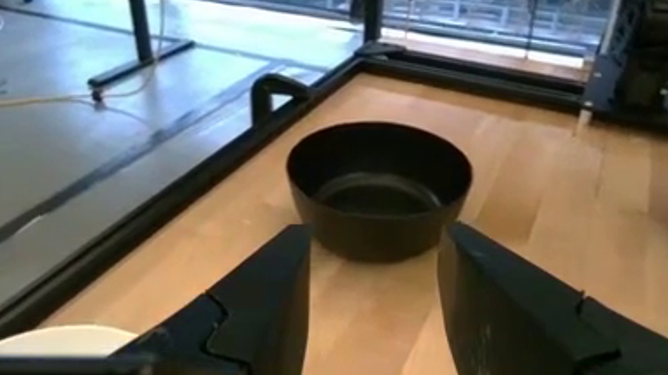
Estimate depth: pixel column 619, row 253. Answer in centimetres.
48.4 cm, roughly.
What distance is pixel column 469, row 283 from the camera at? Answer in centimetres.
The camera is 8.8 cm from pixel column 469, row 283.
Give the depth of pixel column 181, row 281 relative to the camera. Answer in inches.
Close to 17.4 in.
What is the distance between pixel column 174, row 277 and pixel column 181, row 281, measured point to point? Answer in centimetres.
My estimate is 0.7 cm.
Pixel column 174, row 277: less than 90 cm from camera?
Yes
